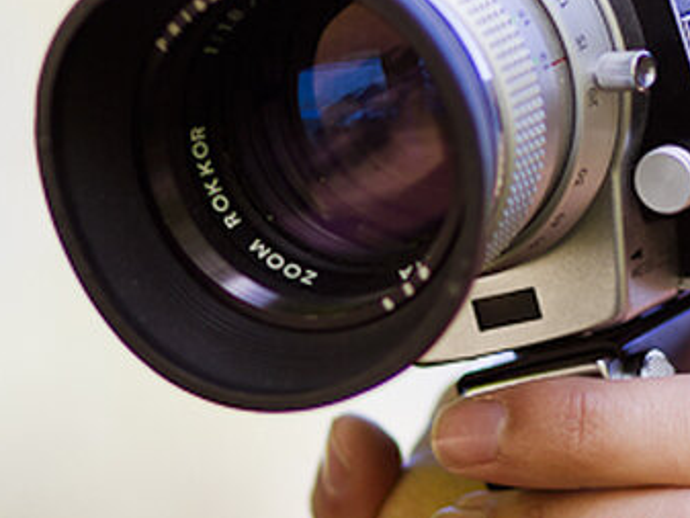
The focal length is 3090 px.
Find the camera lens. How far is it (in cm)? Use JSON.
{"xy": [299, 152], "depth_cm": 41.9}
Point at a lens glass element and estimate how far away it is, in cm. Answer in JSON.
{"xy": [299, 150], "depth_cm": 41.9}
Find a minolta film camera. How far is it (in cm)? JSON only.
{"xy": [553, 48], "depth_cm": 41.4}
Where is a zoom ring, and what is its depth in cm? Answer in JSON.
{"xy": [498, 52], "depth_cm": 39.9}
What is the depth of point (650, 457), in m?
0.429
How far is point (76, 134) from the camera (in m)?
0.402
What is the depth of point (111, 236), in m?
0.406
